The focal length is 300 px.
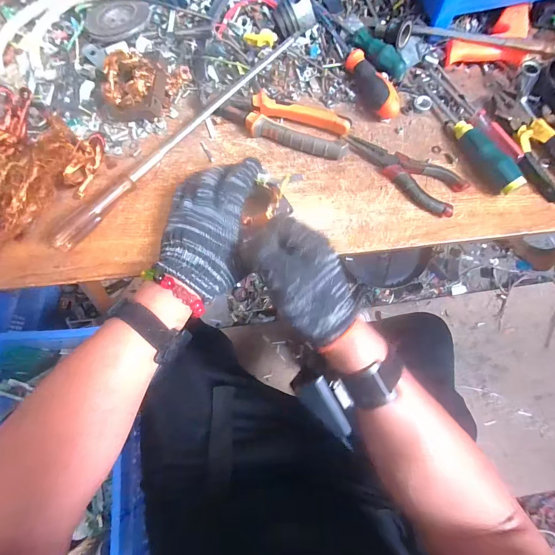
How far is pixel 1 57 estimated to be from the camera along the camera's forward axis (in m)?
0.408

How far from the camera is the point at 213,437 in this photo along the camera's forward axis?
0.410 metres

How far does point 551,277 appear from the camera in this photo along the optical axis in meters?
1.114

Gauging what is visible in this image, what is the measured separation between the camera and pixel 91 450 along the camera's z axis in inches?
9.15

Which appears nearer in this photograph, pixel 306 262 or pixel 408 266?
pixel 306 262

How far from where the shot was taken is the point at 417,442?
25.2 centimetres

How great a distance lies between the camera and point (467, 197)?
36.7cm

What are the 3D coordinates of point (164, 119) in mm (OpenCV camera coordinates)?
(-151, -211, 396)

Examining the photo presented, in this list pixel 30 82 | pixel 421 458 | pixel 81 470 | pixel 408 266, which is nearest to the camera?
pixel 81 470

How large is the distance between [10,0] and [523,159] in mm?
740

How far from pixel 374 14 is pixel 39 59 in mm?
480

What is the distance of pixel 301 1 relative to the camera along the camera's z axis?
0.395 m

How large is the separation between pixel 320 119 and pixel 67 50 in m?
0.365

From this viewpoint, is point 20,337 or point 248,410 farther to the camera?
point 20,337

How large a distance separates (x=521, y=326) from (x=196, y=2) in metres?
1.260

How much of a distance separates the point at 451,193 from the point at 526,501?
115.0 cm

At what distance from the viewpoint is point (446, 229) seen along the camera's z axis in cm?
36.1

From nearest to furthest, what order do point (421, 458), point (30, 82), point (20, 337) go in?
point (421, 458)
point (30, 82)
point (20, 337)

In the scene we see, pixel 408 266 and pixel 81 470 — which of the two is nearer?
pixel 81 470

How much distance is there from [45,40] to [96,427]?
52.7cm

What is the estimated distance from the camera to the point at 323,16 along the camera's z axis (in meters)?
0.422

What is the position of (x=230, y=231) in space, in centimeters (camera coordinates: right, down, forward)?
(-4.7, -4.6, 29.8)

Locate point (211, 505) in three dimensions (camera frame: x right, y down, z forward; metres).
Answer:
(-0.082, 0.282, 0.368)
